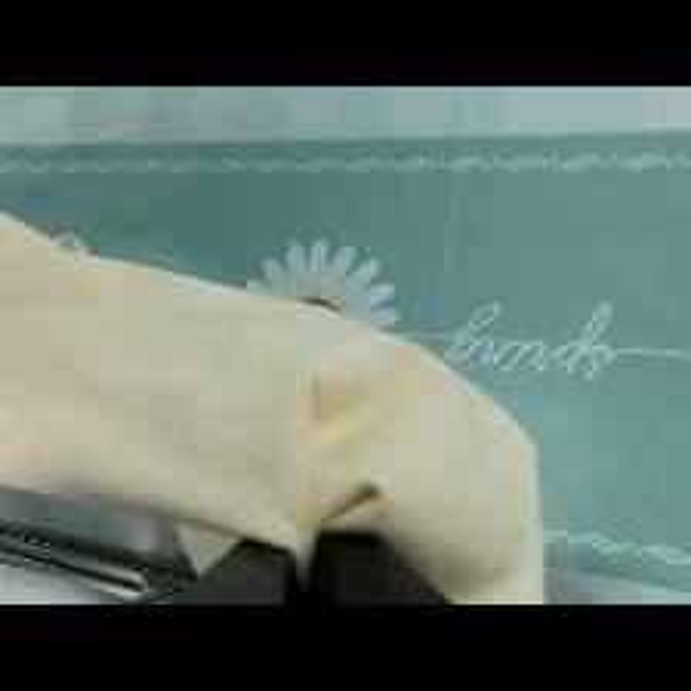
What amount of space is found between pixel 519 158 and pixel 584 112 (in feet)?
0.146

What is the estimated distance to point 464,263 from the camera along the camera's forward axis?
0.455m

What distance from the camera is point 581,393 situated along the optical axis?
422 millimetres

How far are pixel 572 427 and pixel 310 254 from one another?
207mm

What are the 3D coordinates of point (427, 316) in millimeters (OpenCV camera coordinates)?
(83, -44, 461)

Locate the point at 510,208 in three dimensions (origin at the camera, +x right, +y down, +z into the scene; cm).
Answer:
(13.3, -11.1, 44.7)

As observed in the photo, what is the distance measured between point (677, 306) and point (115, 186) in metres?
0.408

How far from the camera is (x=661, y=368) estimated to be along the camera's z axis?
1.334ft

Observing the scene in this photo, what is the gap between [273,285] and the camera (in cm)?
50.4

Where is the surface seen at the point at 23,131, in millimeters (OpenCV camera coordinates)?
(-233, -213, 597)

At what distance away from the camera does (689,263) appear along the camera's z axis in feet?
1.335

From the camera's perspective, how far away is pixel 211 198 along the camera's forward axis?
527mm

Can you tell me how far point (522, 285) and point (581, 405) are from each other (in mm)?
82

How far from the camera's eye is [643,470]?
407 mm

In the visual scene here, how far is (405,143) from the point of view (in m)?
0.476

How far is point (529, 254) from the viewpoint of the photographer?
440 mm

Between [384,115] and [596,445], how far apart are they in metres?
0.258
